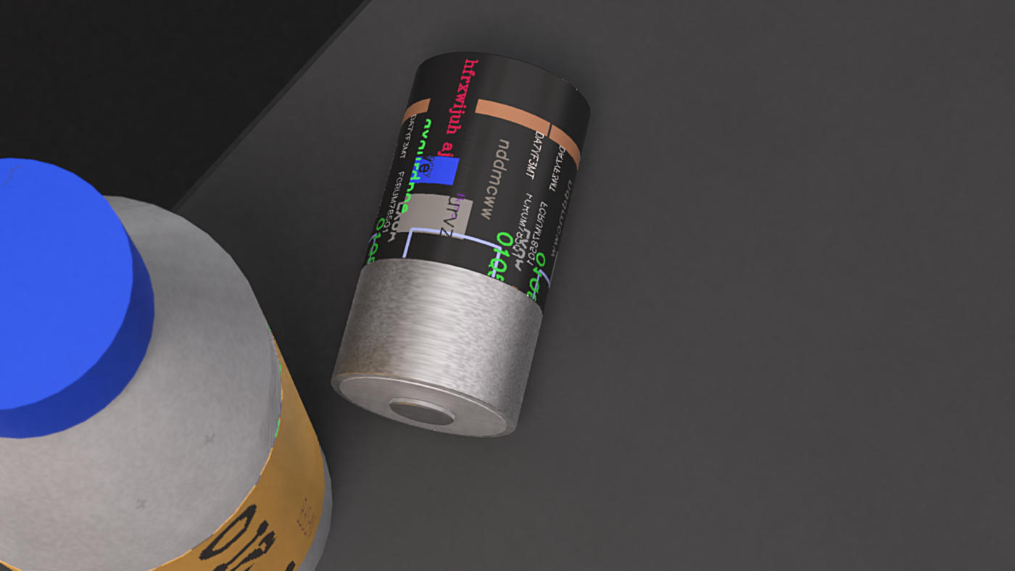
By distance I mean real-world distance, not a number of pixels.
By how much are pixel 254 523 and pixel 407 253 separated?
0.063m

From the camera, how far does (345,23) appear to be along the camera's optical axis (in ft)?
1.151

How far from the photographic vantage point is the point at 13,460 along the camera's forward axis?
0.214 meters

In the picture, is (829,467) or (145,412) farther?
(829,467)

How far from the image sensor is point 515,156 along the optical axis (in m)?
0.306

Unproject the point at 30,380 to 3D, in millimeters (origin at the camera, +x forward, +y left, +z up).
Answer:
(196, 53, -11)

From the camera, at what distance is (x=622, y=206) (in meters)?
0.337

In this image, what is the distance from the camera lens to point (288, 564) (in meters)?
0.291

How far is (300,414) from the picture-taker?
272 mm

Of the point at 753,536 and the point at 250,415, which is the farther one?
the point at 753,536

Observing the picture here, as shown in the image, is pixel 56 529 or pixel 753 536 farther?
pixel 753 536

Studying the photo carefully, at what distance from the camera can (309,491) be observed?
0.935 ft

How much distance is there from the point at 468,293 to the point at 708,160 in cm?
6.7

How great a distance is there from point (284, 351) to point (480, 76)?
0.063 meters

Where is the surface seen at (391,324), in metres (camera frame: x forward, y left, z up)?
(0.297, 0.019, -0.007)

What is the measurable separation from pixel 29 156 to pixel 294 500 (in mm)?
496

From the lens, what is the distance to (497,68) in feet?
1.017

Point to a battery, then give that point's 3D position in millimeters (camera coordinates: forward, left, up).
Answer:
(464, 246), at (300, 7, 7)
